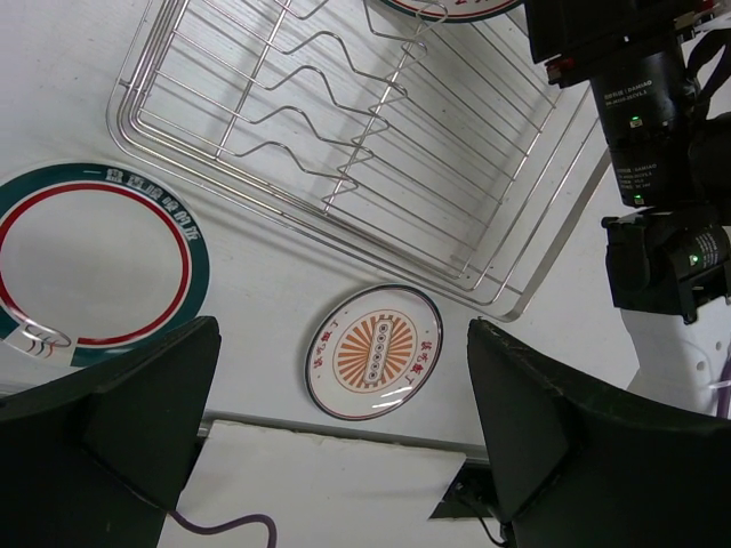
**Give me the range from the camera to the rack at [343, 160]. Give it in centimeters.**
43.9 centimeters

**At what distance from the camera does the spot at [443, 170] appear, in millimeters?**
493 millimeters

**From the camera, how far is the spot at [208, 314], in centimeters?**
43.5 centimeters

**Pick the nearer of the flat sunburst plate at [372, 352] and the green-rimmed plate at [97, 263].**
The green-rimmed plate

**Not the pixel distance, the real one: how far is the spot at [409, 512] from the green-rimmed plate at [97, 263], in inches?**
22.5 inches

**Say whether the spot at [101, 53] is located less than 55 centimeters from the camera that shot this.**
Yes

